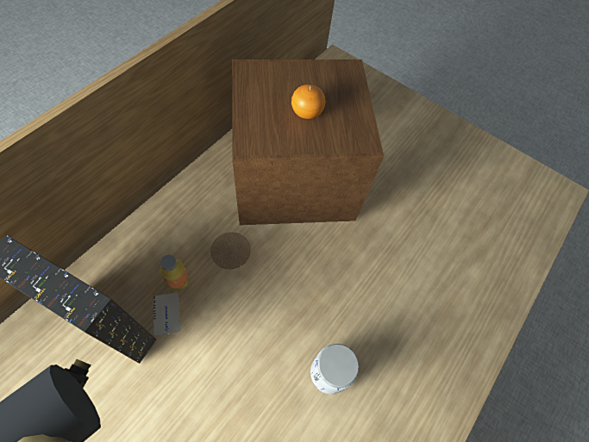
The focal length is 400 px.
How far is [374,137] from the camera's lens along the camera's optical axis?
77.8 centimetres

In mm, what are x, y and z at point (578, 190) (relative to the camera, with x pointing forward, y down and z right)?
(1085, -82, 767)

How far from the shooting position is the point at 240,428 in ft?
2.51

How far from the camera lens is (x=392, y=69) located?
2271mm

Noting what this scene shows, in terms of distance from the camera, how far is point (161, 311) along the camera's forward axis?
85.5 cm

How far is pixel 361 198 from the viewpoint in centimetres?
89.6

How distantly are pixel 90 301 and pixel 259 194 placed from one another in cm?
38.9

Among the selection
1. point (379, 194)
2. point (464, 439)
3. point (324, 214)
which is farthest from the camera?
point (379, 194)

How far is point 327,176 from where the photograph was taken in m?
0.81

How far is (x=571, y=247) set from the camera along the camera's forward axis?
1.80 metres

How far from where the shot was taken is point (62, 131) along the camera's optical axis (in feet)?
2.27

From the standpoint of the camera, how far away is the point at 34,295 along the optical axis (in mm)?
572

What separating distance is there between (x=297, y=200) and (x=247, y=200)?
11.0 cm

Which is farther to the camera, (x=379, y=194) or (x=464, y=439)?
(x=379, y=194)

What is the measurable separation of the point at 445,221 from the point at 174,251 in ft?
2.19

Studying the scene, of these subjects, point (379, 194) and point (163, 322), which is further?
point (379, 194)

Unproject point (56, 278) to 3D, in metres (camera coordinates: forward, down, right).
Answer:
(0.586, 0.085, -0.350)

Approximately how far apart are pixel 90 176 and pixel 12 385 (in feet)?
1.41

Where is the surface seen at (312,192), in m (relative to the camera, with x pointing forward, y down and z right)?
(0.856, -0.062, 0.039)

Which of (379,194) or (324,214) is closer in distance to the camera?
(324,214)

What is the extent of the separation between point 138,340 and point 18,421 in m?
0.43

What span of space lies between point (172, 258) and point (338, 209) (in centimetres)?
38.6

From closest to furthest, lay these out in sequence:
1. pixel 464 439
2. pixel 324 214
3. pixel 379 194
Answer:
pixel 464 439 < pixel 324 214 < pixel 379 194
